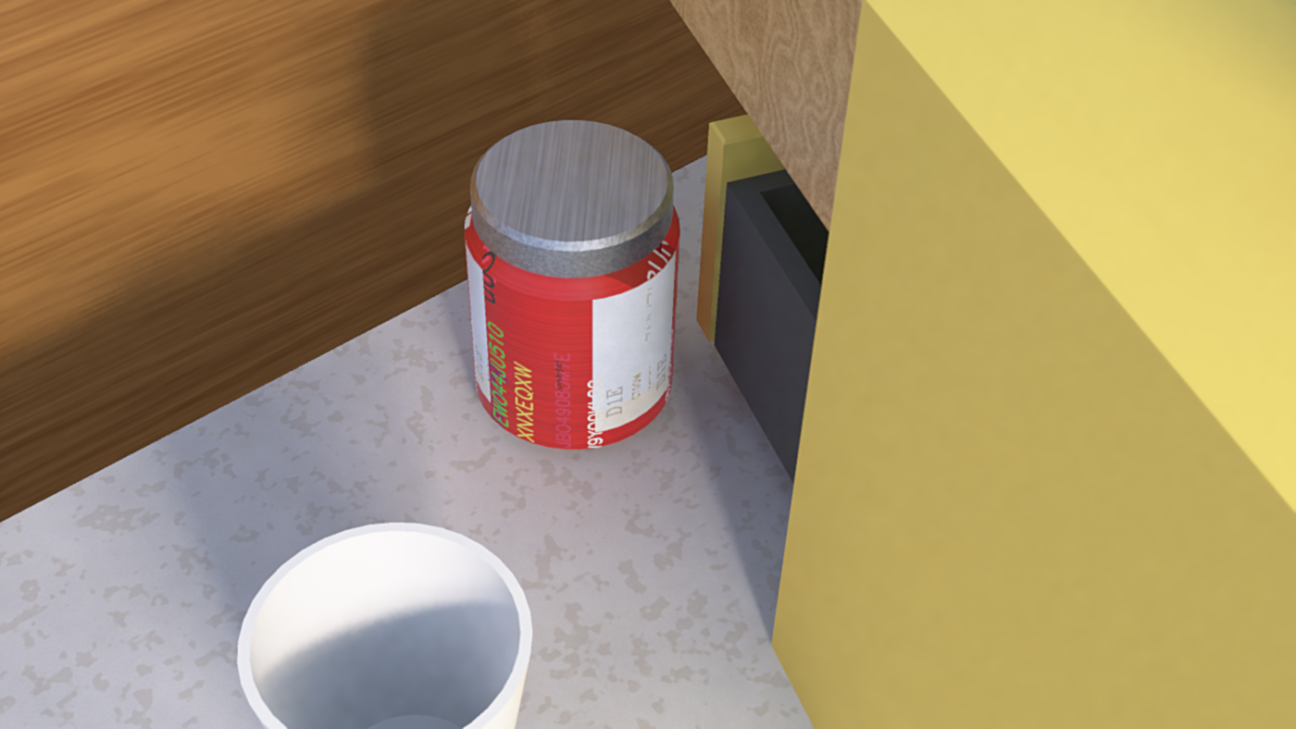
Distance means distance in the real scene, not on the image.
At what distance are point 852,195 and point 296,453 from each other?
261mm

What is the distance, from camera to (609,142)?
0.52 m

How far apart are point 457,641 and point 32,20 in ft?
1.04

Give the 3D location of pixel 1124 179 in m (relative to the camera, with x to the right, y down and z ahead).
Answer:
(0.087, -0.034, 0.296)

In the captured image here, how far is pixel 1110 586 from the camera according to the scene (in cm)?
29.8

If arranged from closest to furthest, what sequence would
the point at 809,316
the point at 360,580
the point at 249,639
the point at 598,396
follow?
1. the point at 249,639
2. the point at 360,580
3. the point at 809,316
4. the point at 598,396

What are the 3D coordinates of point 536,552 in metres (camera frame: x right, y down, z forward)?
(-0.036, 0.062, 0.527)

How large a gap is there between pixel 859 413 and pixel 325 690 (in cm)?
17.4

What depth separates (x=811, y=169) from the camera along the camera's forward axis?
0.45 meters

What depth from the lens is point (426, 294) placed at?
0.85m

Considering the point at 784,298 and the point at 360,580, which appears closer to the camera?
the point at 360,580

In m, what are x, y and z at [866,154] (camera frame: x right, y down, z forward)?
(0.048, -0.046, 0.352)

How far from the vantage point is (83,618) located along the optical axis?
504 mm

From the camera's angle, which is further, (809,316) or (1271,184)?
(809,316)

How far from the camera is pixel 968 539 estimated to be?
13.78 inches

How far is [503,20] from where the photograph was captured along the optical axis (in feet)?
2.54

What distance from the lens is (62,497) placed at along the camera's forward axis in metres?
0.54

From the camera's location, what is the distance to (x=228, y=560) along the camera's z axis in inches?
20.52

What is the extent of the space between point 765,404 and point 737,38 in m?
0.12

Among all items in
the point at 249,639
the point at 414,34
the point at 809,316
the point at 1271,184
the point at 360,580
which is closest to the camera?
the point at 1271,184

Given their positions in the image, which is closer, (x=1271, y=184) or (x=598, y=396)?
(x=1271, y=184)

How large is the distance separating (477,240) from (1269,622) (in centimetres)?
31.2

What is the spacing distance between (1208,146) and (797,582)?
0.663 feet
